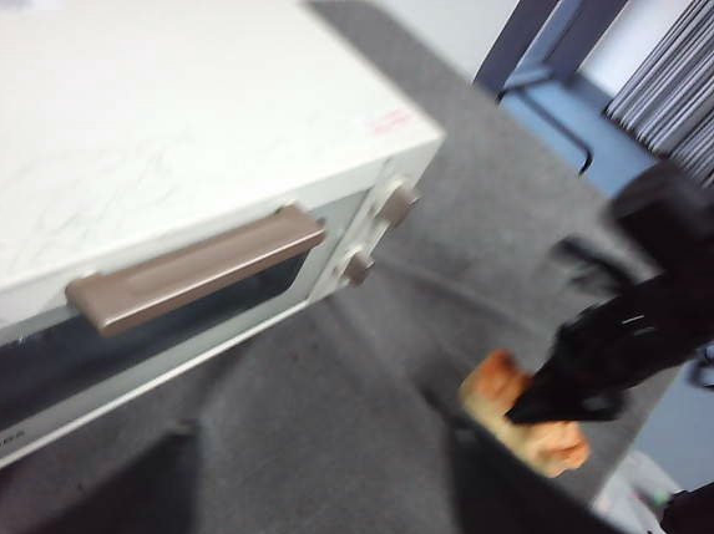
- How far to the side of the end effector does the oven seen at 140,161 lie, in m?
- Left: 0.091 meters
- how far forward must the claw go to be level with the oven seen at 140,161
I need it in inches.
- 7.0 inches
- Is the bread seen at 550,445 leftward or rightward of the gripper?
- Right
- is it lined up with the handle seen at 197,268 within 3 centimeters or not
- No
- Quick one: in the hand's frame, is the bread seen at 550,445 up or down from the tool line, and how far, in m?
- Down: 0.199 meters
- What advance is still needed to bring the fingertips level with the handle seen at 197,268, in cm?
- 14.9 centimeters
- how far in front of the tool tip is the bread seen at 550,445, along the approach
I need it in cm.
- 28.2 centimeters
